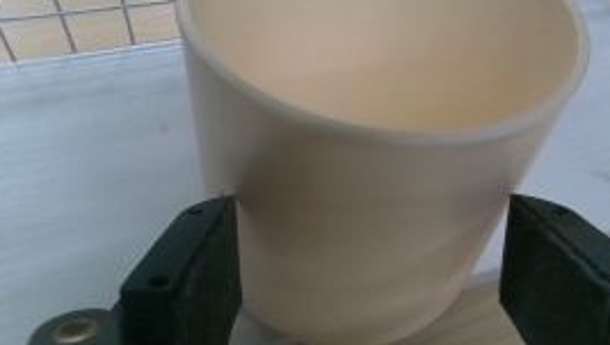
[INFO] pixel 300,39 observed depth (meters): 0.165
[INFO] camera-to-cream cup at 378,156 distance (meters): 0.074
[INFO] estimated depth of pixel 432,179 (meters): 0.078
